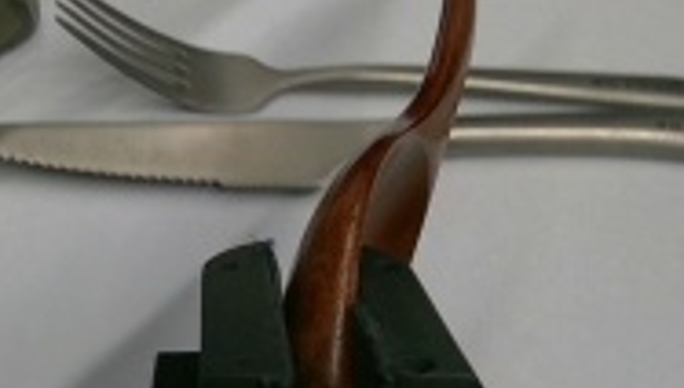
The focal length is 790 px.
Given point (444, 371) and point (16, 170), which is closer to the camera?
point (444, 371)

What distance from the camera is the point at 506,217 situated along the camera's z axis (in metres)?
0.211

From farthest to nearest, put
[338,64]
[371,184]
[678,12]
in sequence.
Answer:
[678,12] → [338,64] → [371,184]

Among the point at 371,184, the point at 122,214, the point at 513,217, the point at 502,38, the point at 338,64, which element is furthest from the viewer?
the point at 502,38

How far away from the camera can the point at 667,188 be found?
0.231 metres

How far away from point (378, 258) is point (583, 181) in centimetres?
13.7

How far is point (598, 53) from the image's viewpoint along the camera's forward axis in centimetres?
26.4

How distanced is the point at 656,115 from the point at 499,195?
6.0cm

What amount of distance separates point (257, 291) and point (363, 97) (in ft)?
0.459

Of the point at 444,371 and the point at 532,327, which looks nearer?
the point at 444,371

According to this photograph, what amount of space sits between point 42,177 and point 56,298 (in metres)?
0.034

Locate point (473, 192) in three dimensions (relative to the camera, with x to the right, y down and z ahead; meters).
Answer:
(0.033, 0.000, 0.214)

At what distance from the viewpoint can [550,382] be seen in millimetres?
182

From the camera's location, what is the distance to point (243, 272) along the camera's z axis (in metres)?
0.098

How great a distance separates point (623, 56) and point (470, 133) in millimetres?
74

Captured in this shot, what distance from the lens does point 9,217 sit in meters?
0.176

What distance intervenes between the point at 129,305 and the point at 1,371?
31mm

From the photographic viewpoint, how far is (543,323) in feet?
0.630

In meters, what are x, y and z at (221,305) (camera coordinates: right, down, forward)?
(-0.014, 0.013, 0.089)

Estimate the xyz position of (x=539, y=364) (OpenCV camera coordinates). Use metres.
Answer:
(0.044, 0.039, 0.184)

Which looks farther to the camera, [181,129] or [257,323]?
[181,129]

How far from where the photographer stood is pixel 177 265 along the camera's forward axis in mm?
178

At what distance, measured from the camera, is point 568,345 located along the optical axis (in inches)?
7.47
